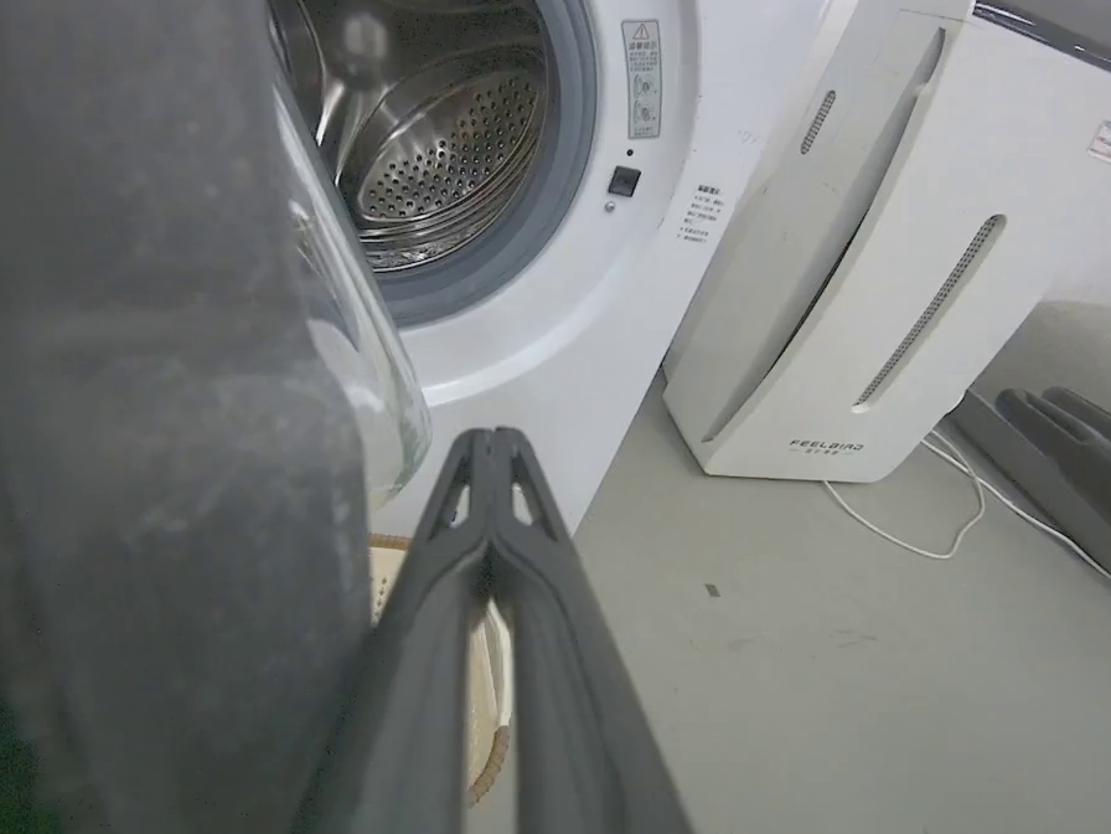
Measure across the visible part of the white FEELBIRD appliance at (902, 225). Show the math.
Physical span ≈ 39.5 cm
Edges: (779, 159), (1039, 299)
Apparent span = √((1039 − 779)² + (299 − 159)²) = 295 px
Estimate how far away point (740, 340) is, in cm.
91.3
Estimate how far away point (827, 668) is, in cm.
75.2
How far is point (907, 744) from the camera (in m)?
0.690
